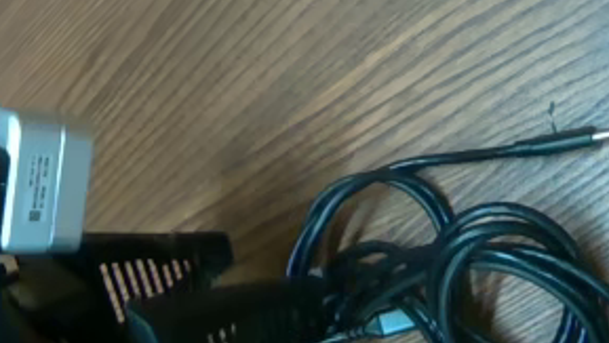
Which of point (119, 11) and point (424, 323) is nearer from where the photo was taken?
point (424, 323)

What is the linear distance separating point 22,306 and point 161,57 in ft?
0.63

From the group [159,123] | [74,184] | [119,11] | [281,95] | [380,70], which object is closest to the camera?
[74,184]

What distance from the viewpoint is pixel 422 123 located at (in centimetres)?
28.9

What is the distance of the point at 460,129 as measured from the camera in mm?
278

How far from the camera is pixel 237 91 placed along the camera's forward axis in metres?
0.35

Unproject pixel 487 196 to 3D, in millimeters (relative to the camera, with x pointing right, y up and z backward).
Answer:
(74, -10, -270)

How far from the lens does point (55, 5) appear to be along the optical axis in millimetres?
446

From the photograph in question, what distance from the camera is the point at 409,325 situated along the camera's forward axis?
271 millimetres

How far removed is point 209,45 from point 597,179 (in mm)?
210

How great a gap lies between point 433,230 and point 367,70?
0.08 m

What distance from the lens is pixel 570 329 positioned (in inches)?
9.03

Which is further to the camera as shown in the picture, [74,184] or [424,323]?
[424,323]

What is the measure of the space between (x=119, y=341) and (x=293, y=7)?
17.8cm

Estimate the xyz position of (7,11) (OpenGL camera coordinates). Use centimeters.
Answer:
(-20.2, 10.9, -47.8)

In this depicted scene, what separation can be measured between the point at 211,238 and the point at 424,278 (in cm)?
10.5

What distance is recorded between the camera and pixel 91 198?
0.41 meters

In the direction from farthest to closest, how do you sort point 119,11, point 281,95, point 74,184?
point 119,11 > point 281,95 > point 74,184

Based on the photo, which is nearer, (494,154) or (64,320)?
(64,320)

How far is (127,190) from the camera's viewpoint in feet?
1.29

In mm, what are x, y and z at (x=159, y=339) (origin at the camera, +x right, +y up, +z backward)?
(-42, -49, -205)

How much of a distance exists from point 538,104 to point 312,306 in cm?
11.7

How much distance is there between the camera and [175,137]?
1.225 feet
